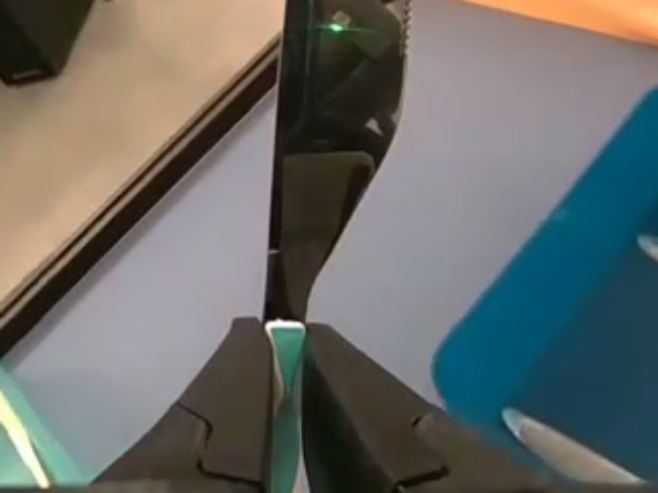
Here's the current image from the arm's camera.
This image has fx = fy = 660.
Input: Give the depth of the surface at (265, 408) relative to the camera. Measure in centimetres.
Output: ~7.4 cm.
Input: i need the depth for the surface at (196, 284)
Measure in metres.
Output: ~0.409 m.
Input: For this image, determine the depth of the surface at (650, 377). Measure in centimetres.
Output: ~30.6 cm.
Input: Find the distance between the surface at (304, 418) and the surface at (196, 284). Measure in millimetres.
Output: ~328 mm.
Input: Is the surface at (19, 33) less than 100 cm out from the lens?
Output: Nope.
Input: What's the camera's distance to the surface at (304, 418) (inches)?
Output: ~3.6 in.
